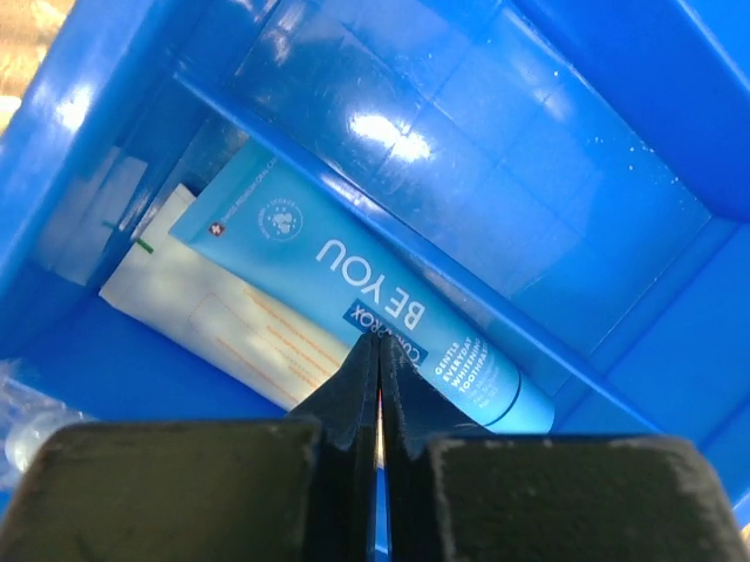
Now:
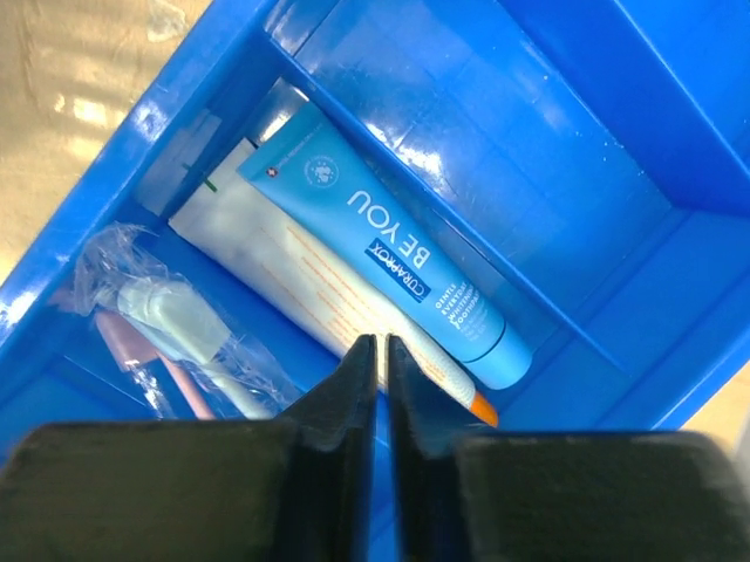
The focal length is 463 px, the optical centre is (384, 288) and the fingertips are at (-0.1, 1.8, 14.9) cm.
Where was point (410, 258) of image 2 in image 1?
[401, 318]
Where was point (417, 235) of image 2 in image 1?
[407, 287]
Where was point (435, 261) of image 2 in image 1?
[431, 318]
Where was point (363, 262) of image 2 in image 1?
[343, 329]
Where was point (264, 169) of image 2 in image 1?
[206, 226]
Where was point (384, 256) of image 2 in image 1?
[368, 321]
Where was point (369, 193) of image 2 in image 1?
[344, 242]
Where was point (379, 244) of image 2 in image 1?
[360, 306]
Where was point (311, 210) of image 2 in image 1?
[270, 271]
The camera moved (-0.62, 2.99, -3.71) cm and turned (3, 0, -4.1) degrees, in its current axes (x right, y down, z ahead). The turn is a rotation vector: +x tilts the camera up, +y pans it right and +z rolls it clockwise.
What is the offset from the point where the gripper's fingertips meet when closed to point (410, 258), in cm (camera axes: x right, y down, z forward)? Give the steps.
In image 1: (401, 318)
Lens distortion: small
Without the rotation = (401, 318) rotated by (-3, 0, 4.1) degrees = (398, 344)
Disparity in y = 344 − 258 = 86 px
Pixels from centre = 344 − 288 = 56 px
Depth = (focal length × move down − pixels from centre × move ahead) / disparity = (463 × 2.99 − 56 × (-3.71)) / 86 = (1384.37 − (-207.76)) / 86 = 1592.13 / 86 = 18.5 cm
Right of the camera = (x − centre x) × depth / focal length = (410 − 384) × 18.5 / 463 = 1.0 cm
Down from the camera = (y − centre y) × depth / focal length = (258 − 288) × 18.5 / 463 = -1.2 cm
From the fingertips = (right, down, depth) − fingertips = (1.0, -1.2, 18.5) − (-0.1, 1.8, 14.9) = (1.1, -3.0, 3.6) cm
Would closing now pinch that exact spot? no
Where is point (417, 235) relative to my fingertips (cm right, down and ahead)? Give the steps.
In image 1: (407, 287)
Lens distortion: small
Without the rotation = (407, 287) rotated by (-3, 0, 4.1) degrees = (406, 313)
Disparity in y = 313 − 235 = 78 px
Pixels from centre = 313 − 288 = 25 px
Depth = (focal length × move down − pixels from centre × move ahead) / disparity = (463 × 2.99 − 25 × (-3.71)) / 78 = (1384.37 − (-92.75)) / 78 = 1477.12 / 78 = 18.9 cm
Right of the camera = (x − centre x) × depth / focal length = (417 − 384) × 18.9 / 463 = 1.3 cm
Down from the camera = (y − centre y) × depth / focal length = (235 − 288) × 18.9 / 463 = -2.2 cm
From the fingertips = (right, down, depth) − fingertips = (1.3, -2.2, 18.9) − (-0.1, 1.8, 14.9) = (1.4, -4.0, 4.0) cm
Would closing now pinch that exact spot? no
